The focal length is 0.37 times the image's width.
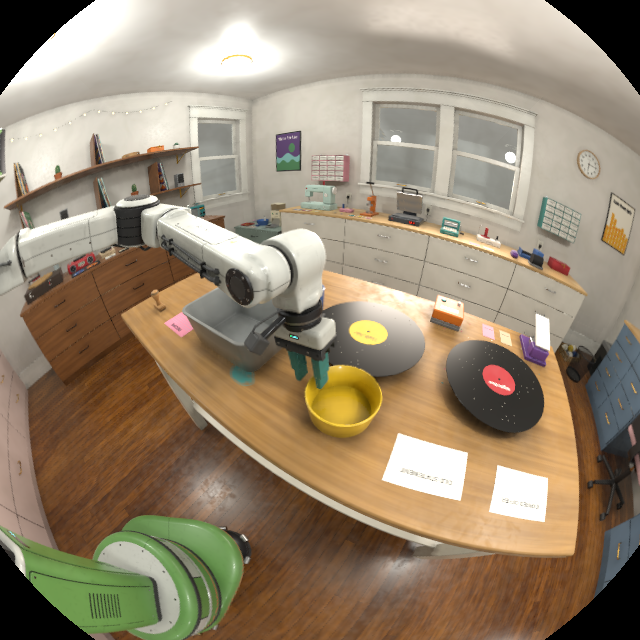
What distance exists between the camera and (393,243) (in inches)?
76.68

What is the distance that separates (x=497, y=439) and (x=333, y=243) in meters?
2.192

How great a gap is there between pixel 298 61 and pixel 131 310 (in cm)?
259.3

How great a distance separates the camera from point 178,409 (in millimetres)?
1242

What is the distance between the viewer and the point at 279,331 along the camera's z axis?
37.4cm

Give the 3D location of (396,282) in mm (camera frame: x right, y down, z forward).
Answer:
(721, -354, 2123)

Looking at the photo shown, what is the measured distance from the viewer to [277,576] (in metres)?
0.550

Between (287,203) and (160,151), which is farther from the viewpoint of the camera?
(287,203)

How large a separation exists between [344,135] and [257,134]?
1.407 m

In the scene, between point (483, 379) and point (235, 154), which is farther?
point (235, 154)

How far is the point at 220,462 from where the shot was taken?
100.3cm

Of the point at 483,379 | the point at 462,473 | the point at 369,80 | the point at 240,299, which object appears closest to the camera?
the point at 240,299

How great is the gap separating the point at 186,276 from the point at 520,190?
11.445 ft

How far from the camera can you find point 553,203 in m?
1.202

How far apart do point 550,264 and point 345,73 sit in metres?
2.891

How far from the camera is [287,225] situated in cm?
245.2

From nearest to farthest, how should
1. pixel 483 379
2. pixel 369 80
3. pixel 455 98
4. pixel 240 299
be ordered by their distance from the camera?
pixel 240 299 < pixel 483 379 < pixel 455 98 < pixel 369 80

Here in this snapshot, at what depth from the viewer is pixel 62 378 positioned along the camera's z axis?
1.118 meters

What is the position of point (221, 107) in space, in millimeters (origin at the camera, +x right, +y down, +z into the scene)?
(-1273, -2747, 1969)

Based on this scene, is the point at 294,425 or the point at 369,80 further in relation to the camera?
the point at 369,80

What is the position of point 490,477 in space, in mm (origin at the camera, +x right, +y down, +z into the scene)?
(314, 290, 284)

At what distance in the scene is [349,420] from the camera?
41.3cm

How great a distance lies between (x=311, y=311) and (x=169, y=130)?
302.5 centimetres
